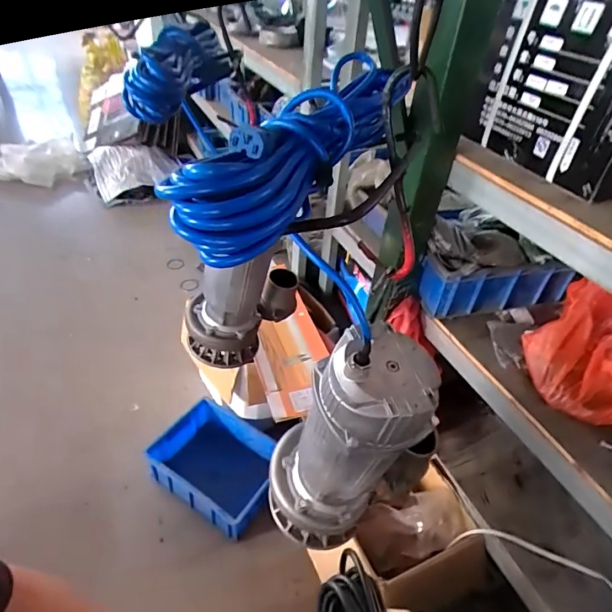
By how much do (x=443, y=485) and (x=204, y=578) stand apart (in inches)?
30.74

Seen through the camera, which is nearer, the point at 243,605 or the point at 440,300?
the point at 440,300

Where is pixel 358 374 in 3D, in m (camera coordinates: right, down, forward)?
(0.052, 0.068, 0.423)

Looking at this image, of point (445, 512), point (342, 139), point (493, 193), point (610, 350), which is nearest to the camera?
point (342, 139)

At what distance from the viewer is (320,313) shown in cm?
179.7

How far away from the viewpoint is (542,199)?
746 mm

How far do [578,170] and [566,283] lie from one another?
44.2cm

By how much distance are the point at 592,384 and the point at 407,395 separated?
0.629 metres

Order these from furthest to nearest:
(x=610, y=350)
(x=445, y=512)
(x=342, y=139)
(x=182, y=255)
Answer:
1. (x=182, y=255)
2. (x=445, y=512)
3. (x=610, y=350)
4. (x=342, y=139)

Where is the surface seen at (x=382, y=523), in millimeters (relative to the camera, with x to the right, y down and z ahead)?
(217, 617, 1207)

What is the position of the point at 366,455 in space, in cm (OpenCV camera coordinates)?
(6.5, 16.1, 46.1)

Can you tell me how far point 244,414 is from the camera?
5.054 ft

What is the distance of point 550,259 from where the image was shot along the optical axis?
101.5 centimetres

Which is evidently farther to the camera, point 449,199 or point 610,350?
point 449,199

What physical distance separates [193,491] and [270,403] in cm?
42.1

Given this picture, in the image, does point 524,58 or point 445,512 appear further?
point 445,512

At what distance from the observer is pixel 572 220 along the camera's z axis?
699mm

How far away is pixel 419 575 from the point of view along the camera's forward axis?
3.317 ft

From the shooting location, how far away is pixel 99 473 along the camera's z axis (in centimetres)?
155.1

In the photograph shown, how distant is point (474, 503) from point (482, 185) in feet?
2.707

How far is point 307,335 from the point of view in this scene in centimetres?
157.3

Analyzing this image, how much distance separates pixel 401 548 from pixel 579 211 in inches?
37.57

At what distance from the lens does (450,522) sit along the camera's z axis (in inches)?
45.24
